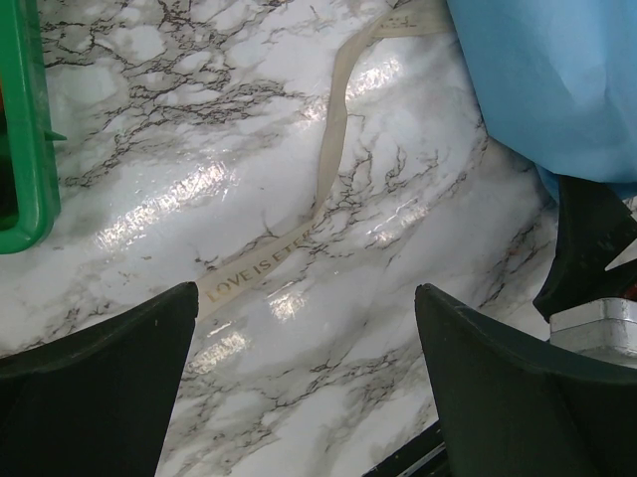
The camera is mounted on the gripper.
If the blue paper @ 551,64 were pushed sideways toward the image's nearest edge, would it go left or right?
Right

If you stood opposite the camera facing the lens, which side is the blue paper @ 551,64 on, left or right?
Left

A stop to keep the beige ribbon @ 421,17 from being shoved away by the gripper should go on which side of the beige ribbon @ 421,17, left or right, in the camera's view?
Right

